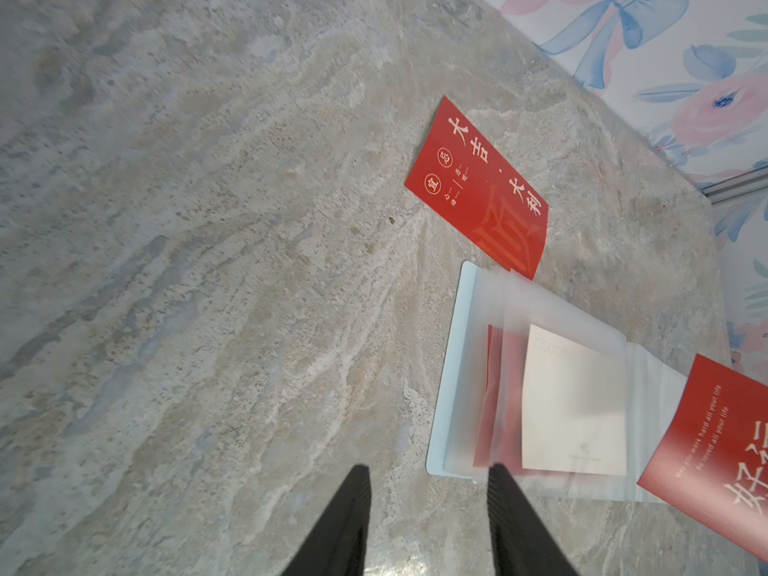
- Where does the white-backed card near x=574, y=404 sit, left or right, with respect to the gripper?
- The answer is right.
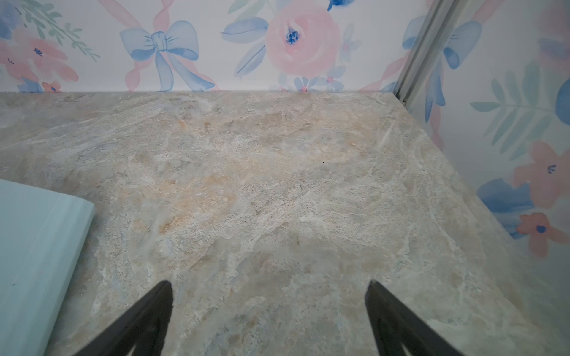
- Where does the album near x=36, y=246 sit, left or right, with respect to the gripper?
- The answer is left.
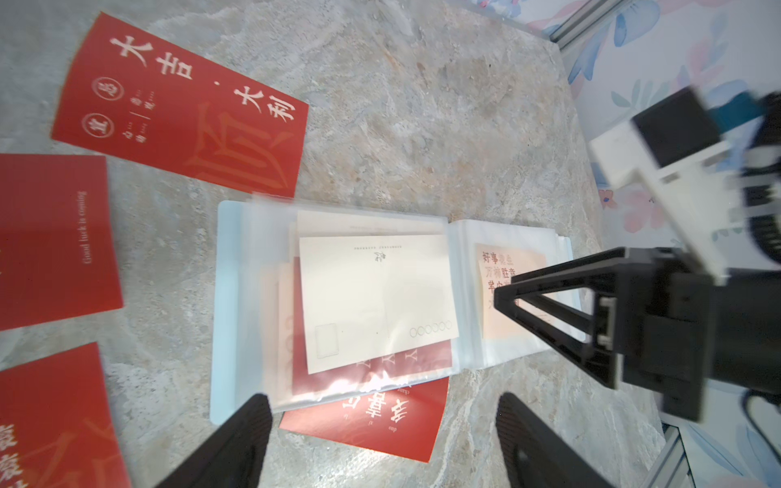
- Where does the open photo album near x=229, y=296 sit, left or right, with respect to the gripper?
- The answer is left.
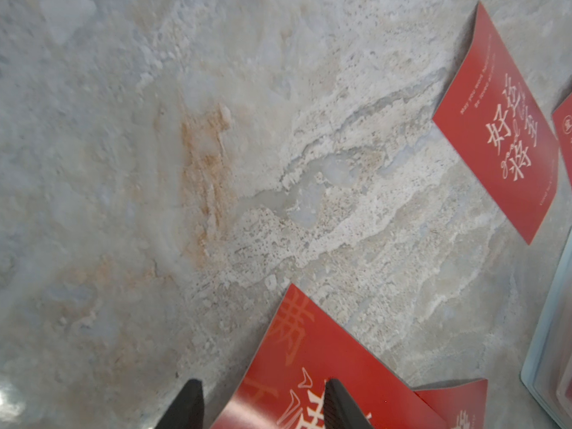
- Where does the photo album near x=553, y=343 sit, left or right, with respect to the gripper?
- The answer is right.
